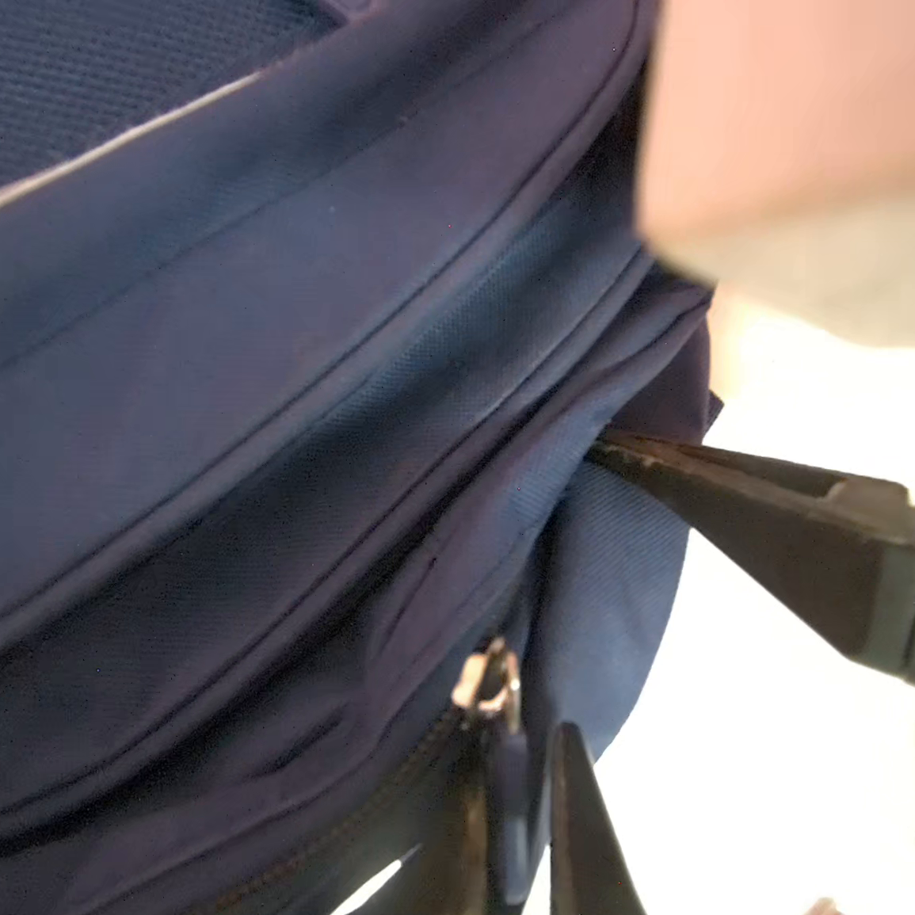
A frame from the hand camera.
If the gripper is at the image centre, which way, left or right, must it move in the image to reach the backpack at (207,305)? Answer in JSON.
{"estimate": "left"}
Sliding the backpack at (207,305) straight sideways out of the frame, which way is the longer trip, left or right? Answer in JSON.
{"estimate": "right"}
